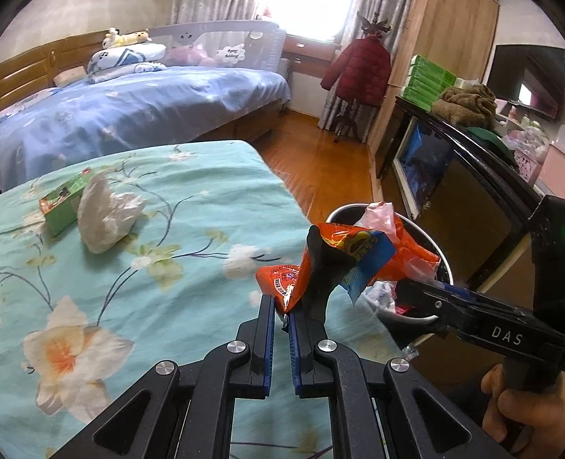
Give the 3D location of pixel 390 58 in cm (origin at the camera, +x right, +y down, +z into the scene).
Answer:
(94.1, -151.8, 148.1)

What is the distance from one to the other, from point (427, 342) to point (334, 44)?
250.8 centimetres

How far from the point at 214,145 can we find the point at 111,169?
168 mm

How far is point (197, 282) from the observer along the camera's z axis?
6.70 inches

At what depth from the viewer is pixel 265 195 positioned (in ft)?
0.888

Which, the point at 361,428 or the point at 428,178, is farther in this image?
the point at 428,178

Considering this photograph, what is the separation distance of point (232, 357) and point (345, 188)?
1.377 meters

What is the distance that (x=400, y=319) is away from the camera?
0.642ft

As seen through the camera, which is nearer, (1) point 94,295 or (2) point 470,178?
(1) point 94,295

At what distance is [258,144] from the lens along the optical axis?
155.6 centimetres

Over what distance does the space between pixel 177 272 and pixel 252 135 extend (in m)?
1.333

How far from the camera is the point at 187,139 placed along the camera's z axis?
70.8 cm

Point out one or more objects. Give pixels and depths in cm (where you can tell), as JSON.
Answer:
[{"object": "dark cabinet", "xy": [466, 194], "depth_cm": 40.0}, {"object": "green box", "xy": [61, 206]}, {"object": "crumpled white bag", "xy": [106, 217], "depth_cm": 15.6}, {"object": "crumpled orange snack wrapper", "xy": [342, 235], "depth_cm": 9.6}, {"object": "teal floral bed", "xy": [163, 285], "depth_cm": 16.2}]

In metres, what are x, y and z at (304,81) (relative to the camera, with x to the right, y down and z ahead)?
(0.236, -1.572, 2.132)

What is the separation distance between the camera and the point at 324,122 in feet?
7.135

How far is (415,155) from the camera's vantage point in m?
0.854

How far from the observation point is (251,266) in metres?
0.191

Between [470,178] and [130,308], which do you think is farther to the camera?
[470,178]
